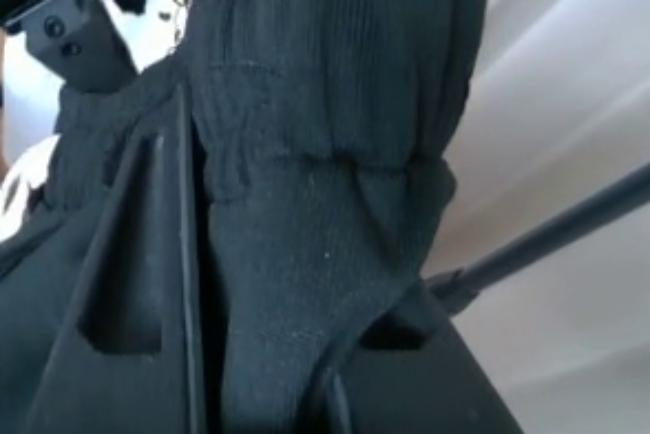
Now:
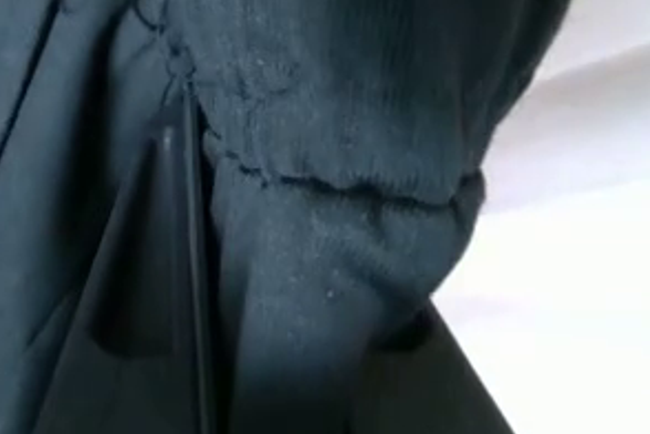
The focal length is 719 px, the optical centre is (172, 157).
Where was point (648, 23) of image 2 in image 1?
out of view
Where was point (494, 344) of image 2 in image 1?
out of view
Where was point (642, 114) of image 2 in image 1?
out of view
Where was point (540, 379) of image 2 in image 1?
out of view
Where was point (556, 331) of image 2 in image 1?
out of view
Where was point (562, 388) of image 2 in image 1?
out of view
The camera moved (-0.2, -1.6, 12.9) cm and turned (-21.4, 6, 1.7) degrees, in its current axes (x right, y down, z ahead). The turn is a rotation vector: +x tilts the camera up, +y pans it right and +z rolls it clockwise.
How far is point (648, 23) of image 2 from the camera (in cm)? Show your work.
In image 1: out of view, so can't triangulate
Depth ≈ 64.1 cm
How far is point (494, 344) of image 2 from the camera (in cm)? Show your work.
In image 1: out of view, so can't triangulate
Depth ≈ 95.3 cm
